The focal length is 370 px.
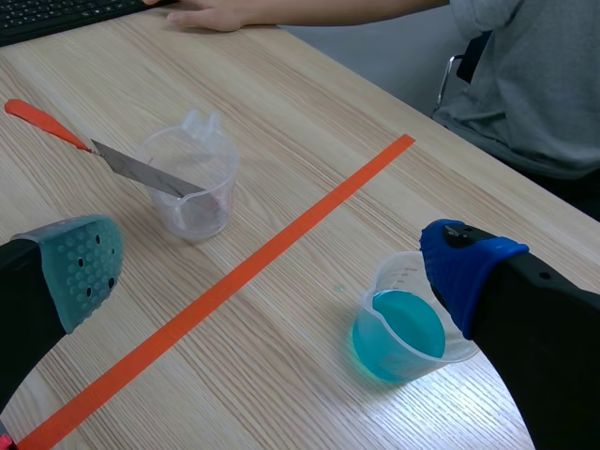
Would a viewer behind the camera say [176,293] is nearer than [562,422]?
No

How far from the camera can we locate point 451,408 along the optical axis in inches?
12.65

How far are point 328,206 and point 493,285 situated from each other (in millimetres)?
351

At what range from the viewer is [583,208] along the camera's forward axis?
2.337 feet

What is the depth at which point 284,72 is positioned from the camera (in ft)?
1.898

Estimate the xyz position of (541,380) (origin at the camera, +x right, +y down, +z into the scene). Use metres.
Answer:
(0.048, 0.032, 0.073)

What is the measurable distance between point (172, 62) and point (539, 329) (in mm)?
605

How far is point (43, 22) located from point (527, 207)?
2.448 ft

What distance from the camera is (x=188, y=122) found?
0.364 meters

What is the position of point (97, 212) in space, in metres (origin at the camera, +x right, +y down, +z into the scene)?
(-0.220, -0.011, 0.387)

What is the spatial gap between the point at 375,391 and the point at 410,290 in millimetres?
95

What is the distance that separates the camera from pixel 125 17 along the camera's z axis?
60.7 centimetres

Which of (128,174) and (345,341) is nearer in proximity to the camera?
(128,174)

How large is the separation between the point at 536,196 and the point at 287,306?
375 mm

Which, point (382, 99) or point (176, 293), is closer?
point (176, 293)

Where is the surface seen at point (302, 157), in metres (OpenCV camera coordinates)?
(-0.004, -0.086, 0.476)

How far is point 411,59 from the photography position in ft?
3.183

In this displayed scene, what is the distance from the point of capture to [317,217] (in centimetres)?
42.3

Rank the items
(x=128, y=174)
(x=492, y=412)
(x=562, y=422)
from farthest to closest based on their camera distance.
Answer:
(x=492, y=412), (x=128, y=174), (x=562, y=422)

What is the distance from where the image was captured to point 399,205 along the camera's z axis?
0.450 m

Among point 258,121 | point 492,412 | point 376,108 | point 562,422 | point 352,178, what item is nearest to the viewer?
point 562,422

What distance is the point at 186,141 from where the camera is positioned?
0.365 m

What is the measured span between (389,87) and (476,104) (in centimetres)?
33.2
